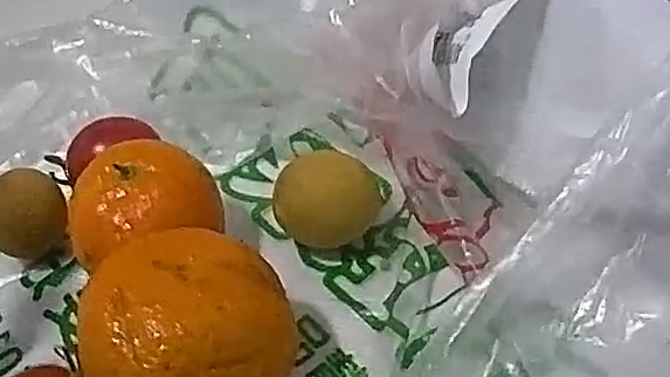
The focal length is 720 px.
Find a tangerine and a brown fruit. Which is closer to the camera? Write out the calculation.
Tangerine: pixel (187, 321), depth: about 12.9 cm
Brown fruit: pixel (25, 210), depth: about 18.9 cm
Compare the depths: 12.9 < 18.9
Answer: tangerine
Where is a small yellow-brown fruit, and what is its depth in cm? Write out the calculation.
Pixel: (331, 199)
Opposite edges: (288, 162), (360, 234)
Span in pixels = sqrt((360 - 288)^2 + (234 - 162)^2) = 102 px
Real span: about 2.5 cm
Depth = focal length * real span / span in pixels = 720 * 2.5 / 102 = 17.6 cm
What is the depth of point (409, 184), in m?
0.173
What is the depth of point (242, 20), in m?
0.209
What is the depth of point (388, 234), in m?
0.181
